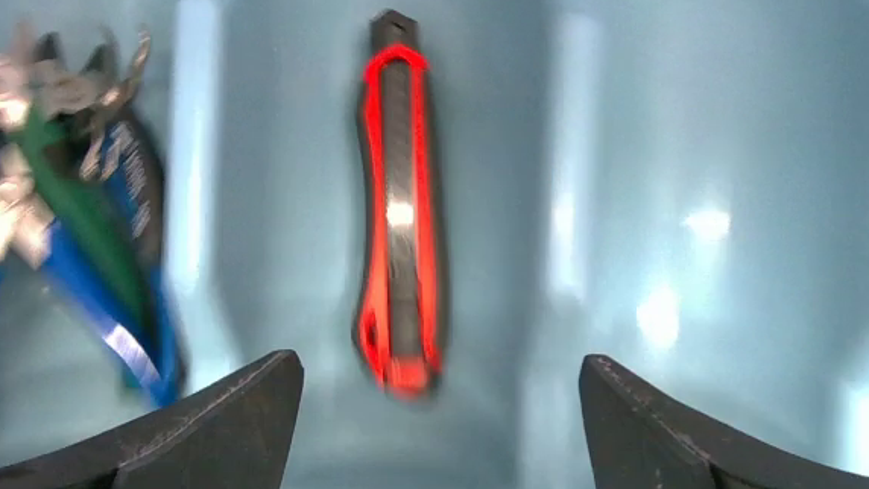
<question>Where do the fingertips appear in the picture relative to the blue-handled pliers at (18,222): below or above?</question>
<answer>below</answer>
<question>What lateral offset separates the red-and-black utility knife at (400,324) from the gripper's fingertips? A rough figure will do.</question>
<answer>left 2 cm</answer>
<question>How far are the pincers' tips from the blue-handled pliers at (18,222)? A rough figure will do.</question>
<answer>approx. 18 cm</answer>
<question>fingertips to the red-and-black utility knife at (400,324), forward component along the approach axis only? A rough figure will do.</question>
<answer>approx. 6 cm</answer>
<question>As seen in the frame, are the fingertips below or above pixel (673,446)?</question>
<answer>above</answer>
